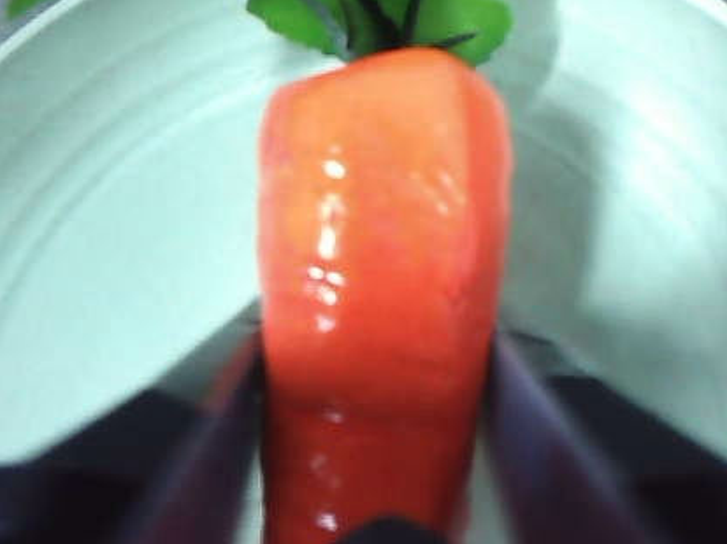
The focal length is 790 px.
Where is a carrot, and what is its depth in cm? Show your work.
Pixel: (385, 155)
Edge pixels: (264, 316), (494, 316)
Span in the image = 494 - 264 = 230 px
Physical span: about 3.2 cm
Depth = focal length * physical span / span in the image = 790 * 3.2 / 230 = 11.0 cm
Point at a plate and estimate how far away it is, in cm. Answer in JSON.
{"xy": [720, 239], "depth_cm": 14.0}
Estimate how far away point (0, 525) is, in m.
0.053
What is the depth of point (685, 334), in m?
0.138
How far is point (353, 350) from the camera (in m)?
0.105
